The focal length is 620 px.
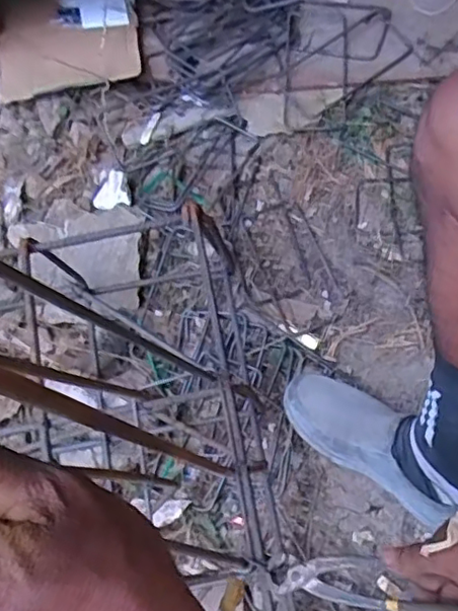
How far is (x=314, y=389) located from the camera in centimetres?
73.2

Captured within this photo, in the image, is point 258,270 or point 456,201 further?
point 258,270

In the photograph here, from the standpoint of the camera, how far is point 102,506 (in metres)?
0.219

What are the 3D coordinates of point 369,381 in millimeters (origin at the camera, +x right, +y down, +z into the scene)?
(184, 100, 792)

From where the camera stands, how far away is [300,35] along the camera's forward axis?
973 mm

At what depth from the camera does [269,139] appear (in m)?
0.943

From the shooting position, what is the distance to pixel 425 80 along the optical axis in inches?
35.49

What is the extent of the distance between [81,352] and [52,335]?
5.1cm

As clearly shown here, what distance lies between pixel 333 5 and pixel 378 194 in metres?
0.322

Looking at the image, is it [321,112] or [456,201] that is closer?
[456,201]

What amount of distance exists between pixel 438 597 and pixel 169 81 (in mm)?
790

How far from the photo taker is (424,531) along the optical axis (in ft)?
2.329

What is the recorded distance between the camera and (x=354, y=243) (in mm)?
852

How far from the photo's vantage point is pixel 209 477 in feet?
2.610

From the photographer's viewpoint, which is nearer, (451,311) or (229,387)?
(451,311)

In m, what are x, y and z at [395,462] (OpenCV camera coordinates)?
(0.186, 0.175, 0.664)

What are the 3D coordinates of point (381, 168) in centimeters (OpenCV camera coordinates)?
(21.8, -19.3, 87.8)

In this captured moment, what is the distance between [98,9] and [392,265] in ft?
1.909

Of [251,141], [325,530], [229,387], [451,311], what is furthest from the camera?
[251,141]

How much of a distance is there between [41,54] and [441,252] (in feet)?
2.308

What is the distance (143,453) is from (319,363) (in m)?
0.256

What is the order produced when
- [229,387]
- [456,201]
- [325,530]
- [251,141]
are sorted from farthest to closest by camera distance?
[251,141] > [325,530] > [229,387] > [456,201]

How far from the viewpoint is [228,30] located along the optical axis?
0.977 meters
